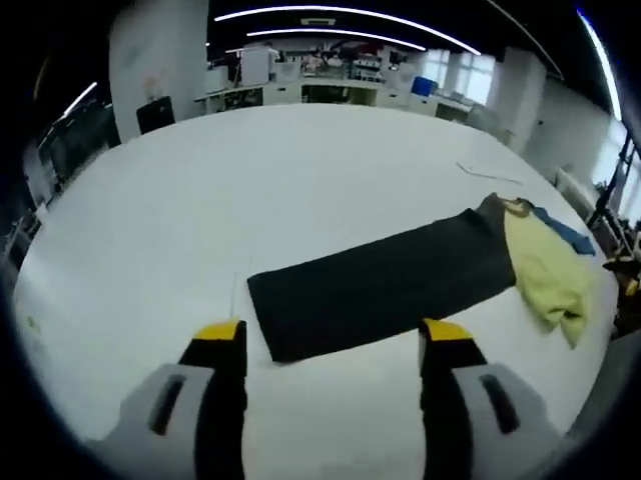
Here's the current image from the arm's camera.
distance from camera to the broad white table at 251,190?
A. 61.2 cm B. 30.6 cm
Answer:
B
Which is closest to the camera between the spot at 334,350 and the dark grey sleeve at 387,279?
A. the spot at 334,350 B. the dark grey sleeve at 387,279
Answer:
A
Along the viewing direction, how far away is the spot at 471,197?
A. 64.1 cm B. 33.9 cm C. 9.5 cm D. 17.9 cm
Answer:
B
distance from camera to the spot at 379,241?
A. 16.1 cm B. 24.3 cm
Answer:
B
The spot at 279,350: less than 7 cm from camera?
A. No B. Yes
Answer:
A
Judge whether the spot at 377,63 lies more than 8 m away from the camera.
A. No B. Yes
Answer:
A
